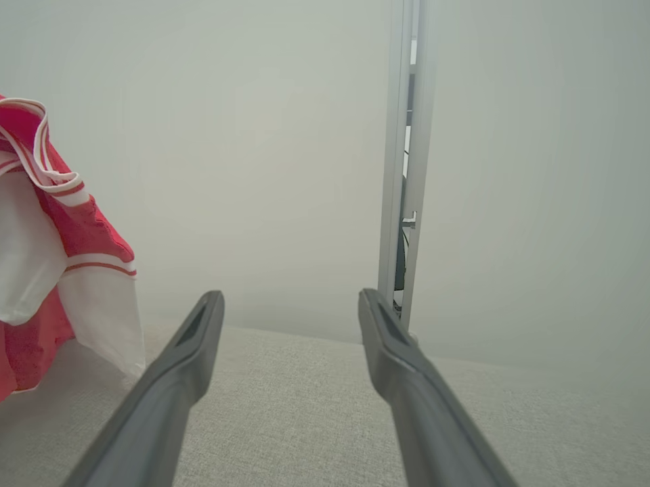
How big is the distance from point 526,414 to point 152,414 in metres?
0.38

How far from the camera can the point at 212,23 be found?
24.65 inches

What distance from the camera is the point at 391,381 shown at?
0.08 metres

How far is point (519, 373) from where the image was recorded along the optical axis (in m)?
0.42

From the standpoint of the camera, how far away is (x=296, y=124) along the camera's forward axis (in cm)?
65.1

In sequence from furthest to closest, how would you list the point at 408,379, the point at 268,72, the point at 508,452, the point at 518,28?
the point at 268,72 > the point at 518,28 > the point at 508,452 > the point at 408,379

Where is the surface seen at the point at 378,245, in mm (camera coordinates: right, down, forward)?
(105, 5, 685)

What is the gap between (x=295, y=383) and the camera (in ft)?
1.19

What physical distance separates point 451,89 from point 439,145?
93 millimetres

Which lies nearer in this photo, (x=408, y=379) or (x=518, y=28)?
(x=408, y=379)

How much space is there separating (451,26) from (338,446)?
62.9 cm

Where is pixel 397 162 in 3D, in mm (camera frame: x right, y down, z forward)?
(131, -148, 640)

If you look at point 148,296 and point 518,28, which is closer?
point 518,28

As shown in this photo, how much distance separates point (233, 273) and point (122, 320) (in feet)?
1.61

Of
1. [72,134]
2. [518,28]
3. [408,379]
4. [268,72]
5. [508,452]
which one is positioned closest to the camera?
[408,379]

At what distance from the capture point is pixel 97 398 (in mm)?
318

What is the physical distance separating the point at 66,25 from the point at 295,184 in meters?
0.64

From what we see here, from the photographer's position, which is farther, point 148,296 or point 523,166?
point 148,296

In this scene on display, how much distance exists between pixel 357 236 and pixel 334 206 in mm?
76

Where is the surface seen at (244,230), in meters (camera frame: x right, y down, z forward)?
(-0.177, -0.028, 0.731)

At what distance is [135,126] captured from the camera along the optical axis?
712 mm

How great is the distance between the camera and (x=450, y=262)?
0.67 m

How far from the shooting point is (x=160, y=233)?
77.4 cm
